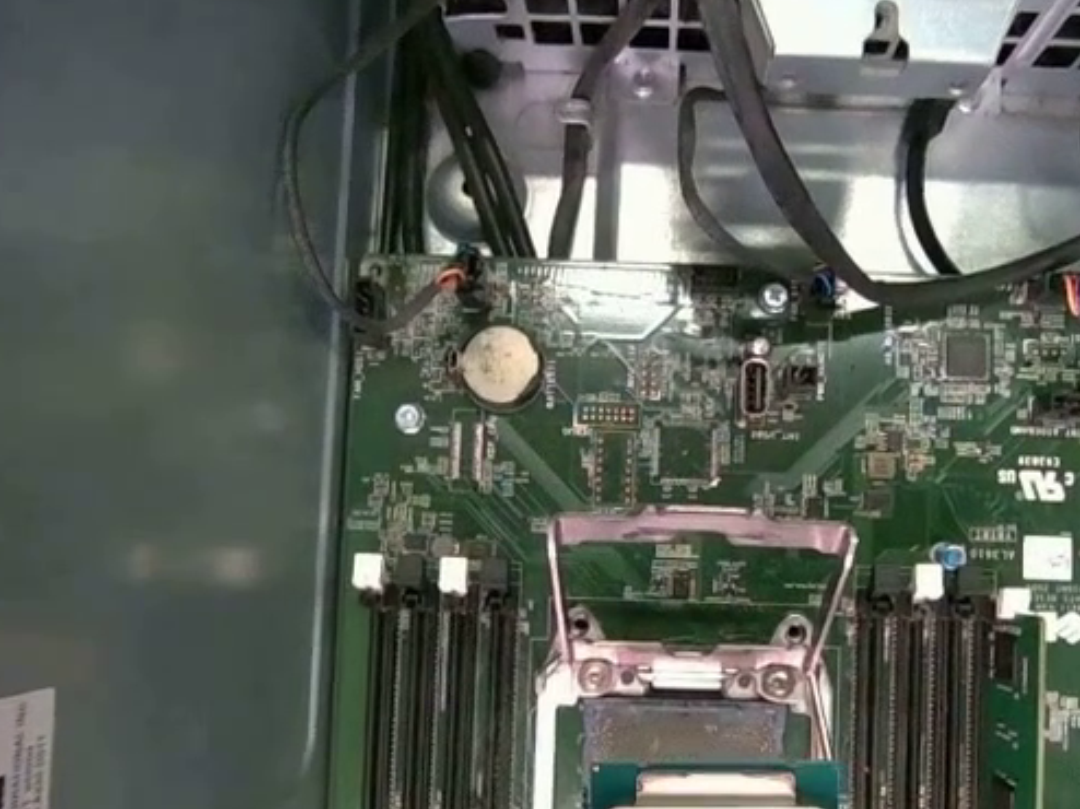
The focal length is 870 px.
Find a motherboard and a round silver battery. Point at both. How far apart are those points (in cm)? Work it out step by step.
Motherboard: at (998, 420), depth ≈ 23.0 cm
Round silver battery: at (499, 368), depth ≈ 22.2 cm
Difference across the image ≈ 13.2 cm
Depth difference = 23.0 - 22.2 = 0.8 cm
Distance = √(difference across the image² + depth difference²) = √(13.2² + 0.8²) = 13.2 cm
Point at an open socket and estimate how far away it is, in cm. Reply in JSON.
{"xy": [694, 737], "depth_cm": 21.8}
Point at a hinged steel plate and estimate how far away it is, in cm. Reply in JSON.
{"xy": [700, 569], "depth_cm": 22.6}
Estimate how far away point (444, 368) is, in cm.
22.6
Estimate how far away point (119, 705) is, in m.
0.137
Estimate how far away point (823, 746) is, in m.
0.222
